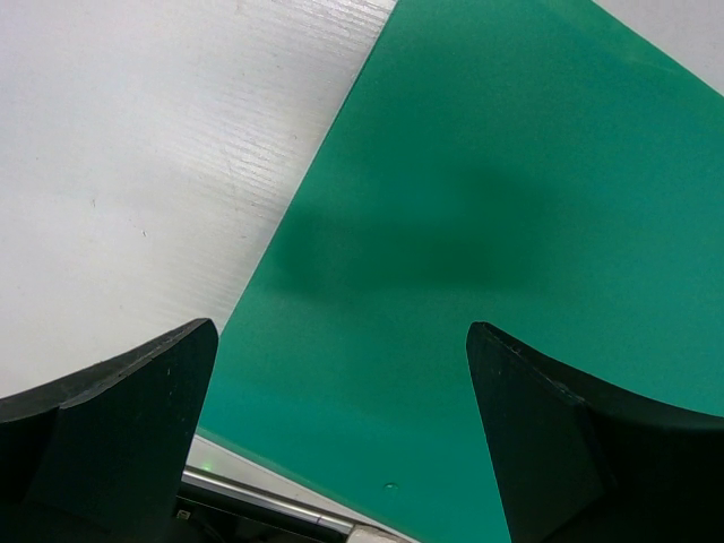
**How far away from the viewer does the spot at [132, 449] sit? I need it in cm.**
Maybe 9.5 cm.

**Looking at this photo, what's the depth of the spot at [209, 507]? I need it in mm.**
Depth: 268 mm.

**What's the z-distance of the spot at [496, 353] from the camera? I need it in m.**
Around 0.121 m.

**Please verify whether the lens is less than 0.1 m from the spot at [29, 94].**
No

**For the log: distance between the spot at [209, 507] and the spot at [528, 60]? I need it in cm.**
About 28.7 cm.

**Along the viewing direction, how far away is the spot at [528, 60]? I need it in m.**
The depth is 0.150 m.

